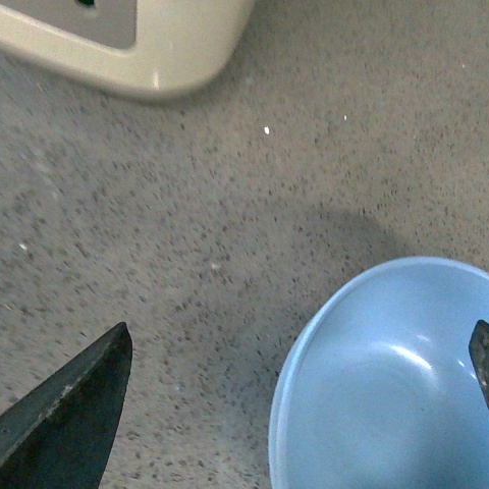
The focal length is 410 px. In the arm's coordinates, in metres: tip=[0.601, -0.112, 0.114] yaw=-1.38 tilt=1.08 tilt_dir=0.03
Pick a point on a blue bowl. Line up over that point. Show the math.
Blue bowl: pixel (379, 408)
Spot straight below the gripper: (219, 396)
Offset right in the picture ≈ 0.071 m
Offset up in the picture ≈ -0.002 m
Picture right, in the arm's axes = (cos(yaw), sin(yaw)) = (cos(-1.38), sin(-1.38)) = (0.190, -0.982)
Picture up, in the arm's axes = (-sin(yaw), cos(yaw)) = (0.982, 0.190)
Move = offset right · picture right + offset up · picture up = 0.071 · (0.190, -0.982) + (-0.002) · (0.982, 0.190) = (0.012, -0.070) m
New position = tip + move = (0.601, -0.112) + (0.012, -0.070) = (0.613, -0.182) m
Distance to move = √(0.012² + (-0.070)²) = 0.071 m
Lined up to begin with (within 0.02 m)? 0.071 ≥ 0.02, so no
